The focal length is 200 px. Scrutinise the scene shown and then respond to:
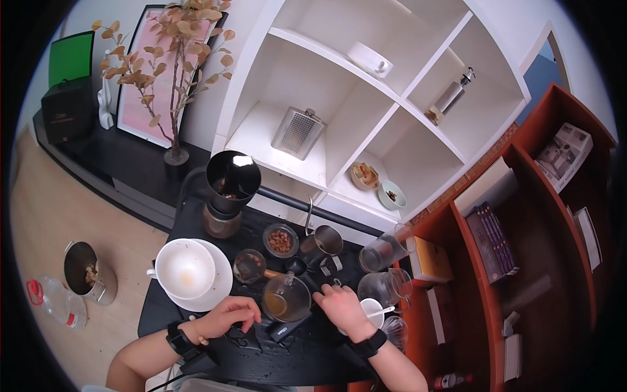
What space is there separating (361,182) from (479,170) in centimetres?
45.4

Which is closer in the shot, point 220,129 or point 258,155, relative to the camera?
point 220,129

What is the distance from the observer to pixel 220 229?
37.1 cm

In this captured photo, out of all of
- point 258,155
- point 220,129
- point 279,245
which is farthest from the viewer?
point 258,155

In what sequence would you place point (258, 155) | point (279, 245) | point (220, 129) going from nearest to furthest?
point (279, 245) → point (220, 129) → point (258, 155)

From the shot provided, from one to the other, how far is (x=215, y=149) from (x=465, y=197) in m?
0.82

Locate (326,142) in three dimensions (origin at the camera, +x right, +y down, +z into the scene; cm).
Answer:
(3.9, -22.8, 85.0)

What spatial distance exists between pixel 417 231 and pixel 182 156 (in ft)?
3.42

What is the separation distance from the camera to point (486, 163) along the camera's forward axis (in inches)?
20.57

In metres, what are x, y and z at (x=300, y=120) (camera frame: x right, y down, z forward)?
(-0.052, -0.222, 0.566)

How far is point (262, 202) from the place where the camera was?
3.184ft

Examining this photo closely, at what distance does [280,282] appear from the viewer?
354 mm

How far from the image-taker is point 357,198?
702 mm

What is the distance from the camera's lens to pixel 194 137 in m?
0.91

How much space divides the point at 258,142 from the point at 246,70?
0.28 meters

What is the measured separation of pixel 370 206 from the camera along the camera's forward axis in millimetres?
712

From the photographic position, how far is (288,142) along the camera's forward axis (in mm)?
626

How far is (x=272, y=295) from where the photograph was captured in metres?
0.35

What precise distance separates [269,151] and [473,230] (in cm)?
73.8

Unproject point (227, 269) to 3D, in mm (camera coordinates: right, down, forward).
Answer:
(-175, 145, 345)

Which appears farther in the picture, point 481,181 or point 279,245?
point 481,181

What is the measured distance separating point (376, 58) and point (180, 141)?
1022 millimetres
